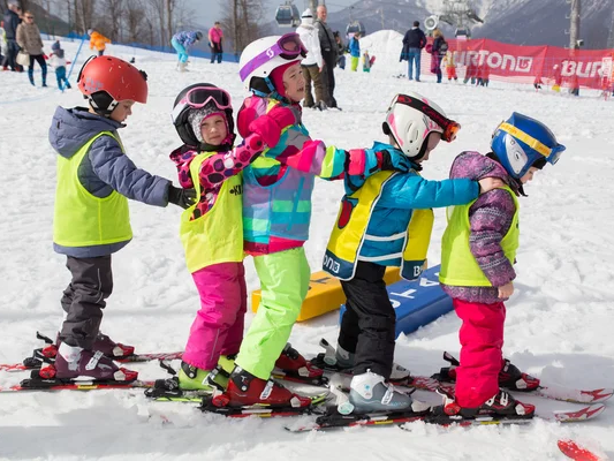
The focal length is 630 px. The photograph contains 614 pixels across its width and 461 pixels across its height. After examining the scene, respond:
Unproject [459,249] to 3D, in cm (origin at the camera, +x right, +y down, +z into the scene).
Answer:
(72, 9, 300)

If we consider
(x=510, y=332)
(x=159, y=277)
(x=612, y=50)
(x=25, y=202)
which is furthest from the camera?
(x=612, y=50)

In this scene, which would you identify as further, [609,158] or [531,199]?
[609,158]

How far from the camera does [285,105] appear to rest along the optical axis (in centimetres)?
312

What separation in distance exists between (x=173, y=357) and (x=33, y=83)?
1588 centimetres

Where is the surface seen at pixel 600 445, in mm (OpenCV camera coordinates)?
(1325, 969, 2828)

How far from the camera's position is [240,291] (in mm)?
3292

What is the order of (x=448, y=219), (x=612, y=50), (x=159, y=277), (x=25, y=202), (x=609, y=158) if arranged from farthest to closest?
(x=612, y=50) → (x=609, y=158) → (x=25, y=202) → (x=159, y=277) → (x=448, y=219)

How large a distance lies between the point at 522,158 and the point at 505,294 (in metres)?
0.63

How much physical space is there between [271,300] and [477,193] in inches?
43.6

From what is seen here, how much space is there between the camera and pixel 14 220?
6424mm

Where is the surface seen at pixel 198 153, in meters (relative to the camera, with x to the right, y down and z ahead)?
(-0.53, -0.38, 3.14)

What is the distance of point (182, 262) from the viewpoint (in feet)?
18.1

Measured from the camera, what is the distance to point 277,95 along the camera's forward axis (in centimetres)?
315

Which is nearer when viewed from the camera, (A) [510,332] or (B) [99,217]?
(B) [99,217]

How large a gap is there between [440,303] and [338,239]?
1.51 metres

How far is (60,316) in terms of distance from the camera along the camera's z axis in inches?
175

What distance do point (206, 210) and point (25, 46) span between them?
1626cm

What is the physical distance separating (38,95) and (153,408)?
14.0 meters

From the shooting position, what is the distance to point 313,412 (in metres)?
3.20

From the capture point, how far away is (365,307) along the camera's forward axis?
3.18 m

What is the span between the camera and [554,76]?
25.8 m

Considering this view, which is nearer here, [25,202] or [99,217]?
[99,217]
